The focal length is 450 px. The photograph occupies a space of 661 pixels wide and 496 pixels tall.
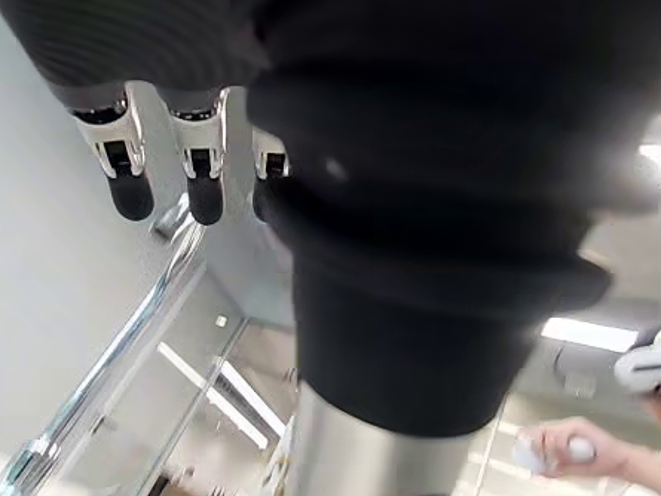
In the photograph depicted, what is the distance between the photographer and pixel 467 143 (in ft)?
0.19

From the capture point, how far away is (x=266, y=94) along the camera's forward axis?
0.07 meters

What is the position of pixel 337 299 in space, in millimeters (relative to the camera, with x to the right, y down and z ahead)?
(1, 8, 68)

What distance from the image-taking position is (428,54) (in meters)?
0.06

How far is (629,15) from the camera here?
56 millimetres

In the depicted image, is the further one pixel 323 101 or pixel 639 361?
pixel 639 361

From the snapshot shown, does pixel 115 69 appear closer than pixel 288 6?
No

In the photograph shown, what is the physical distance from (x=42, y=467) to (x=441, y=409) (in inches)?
19.78

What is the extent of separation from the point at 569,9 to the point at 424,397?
0.06 meters

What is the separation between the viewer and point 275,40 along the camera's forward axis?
2.48 inches

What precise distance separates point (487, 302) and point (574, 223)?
16 mm

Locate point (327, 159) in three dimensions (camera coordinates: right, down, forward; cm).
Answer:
(-0.1, -1.2, 6.3)

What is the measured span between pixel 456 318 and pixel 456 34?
0.118ft

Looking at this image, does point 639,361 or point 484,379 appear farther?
point 639,361

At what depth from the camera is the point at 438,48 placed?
55 millimetres

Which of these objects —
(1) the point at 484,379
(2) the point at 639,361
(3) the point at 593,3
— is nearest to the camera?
(3) the point at 593,3

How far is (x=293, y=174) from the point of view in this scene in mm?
73

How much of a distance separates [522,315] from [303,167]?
0.04 metres

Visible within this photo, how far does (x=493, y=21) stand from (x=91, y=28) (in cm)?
6.0

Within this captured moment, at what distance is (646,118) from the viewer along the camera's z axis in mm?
65

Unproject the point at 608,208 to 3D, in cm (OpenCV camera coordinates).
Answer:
(4.0, -0.6, 7.0)

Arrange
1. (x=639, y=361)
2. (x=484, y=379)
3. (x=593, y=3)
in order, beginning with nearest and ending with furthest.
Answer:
(x=593, y=3) < (x=484, y=379) < (x=639, y=361)

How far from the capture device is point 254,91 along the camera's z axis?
70mm
